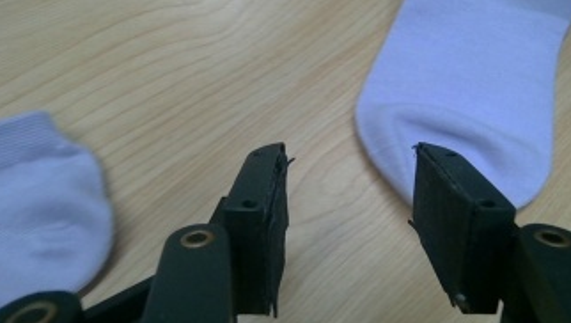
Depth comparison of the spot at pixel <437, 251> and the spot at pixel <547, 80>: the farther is the spot at pixel <547, 80>.
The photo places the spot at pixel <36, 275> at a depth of 12.8 cm.
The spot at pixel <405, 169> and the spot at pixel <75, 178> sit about 11.9 cm from each other.
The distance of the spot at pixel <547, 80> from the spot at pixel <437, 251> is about 13.4 cm.
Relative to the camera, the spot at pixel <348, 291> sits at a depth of 13.0 cm.
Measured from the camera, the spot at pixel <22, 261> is 12.9 cm away.
